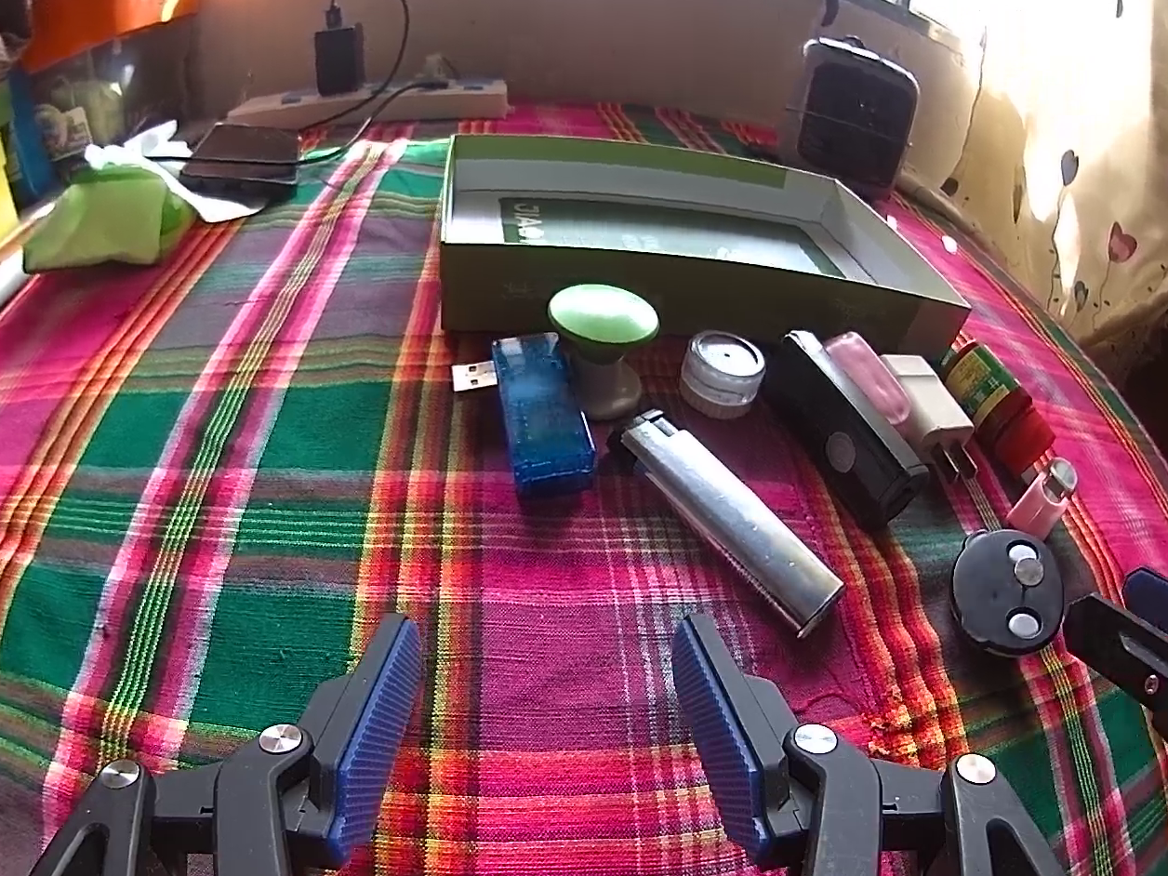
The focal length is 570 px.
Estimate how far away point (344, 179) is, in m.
0.31
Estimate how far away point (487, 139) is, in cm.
27.2
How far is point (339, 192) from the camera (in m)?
0.29
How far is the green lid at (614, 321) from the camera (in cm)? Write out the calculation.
Real span ≈ 3.3 cm
Endpoints: (549, 313), (658, 327)
Span in the image = √((658 - 549)² + (327 - 313)²) = 110 px
Depth = focal length · real span / span in the image = 570 · 3.3 / 110 = 17.1 cm
